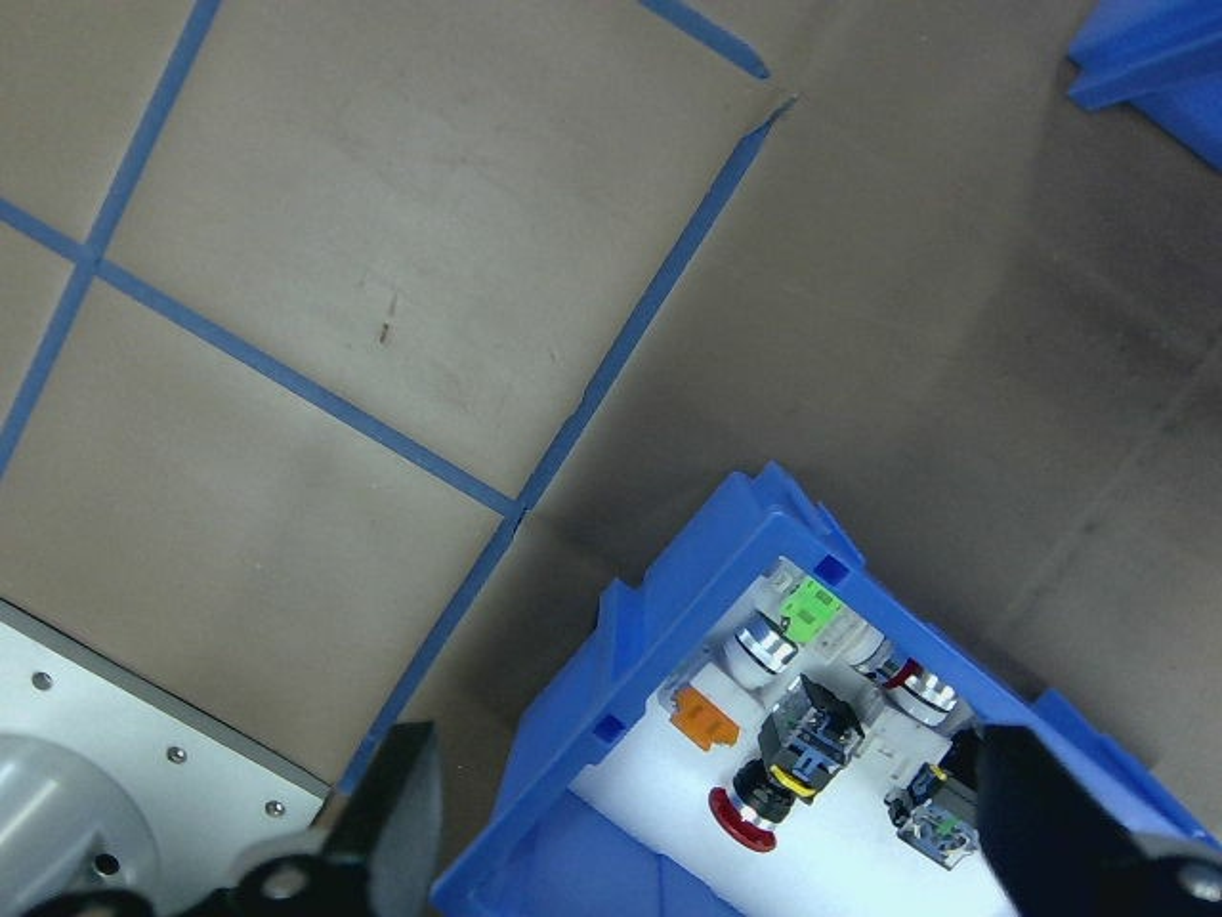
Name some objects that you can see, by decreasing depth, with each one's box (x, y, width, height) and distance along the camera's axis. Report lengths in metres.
orange plastic block: [670, 686, 69, 65]; 0.399 m
blue plastic bin: [433, 464, 779, 453]; 0.391 m
green plastic block: [779, 579, 65, 65]; 0.388 m

